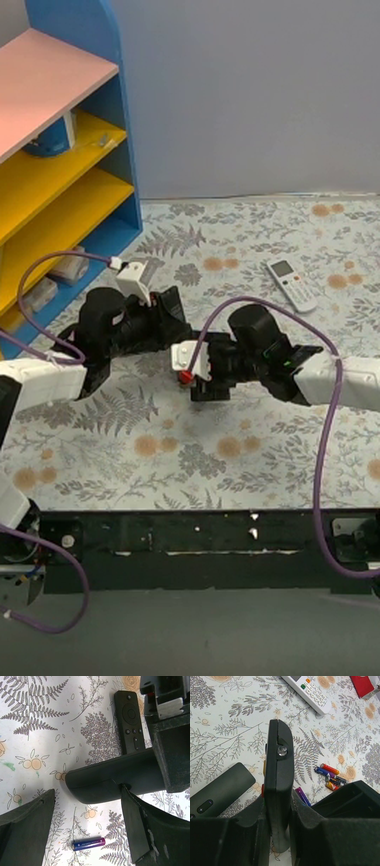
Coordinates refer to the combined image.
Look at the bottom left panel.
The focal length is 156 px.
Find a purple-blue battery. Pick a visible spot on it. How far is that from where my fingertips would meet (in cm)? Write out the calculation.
Where the fingertips would meet: pixel (87, 792), depth ≈ 14.9 cm
Purple-blue battery: pixel (88, 843), depth ≈ 19.1 cm
Forward = object depth - fingertip depth = 19.1 - 14.9 = 4.2 cm
Right of the fingertips ≈ 0.0 cm
Down from the fingertips ≈ 6.8 cm
Total distance = sqrt(forward^2 + right^2 + down^2) = sqrt(4.2^2 + 0.0^2 + 6.8^2) = 8.0 cm
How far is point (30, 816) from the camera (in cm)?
8.8
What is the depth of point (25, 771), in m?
0.172
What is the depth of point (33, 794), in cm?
17.4
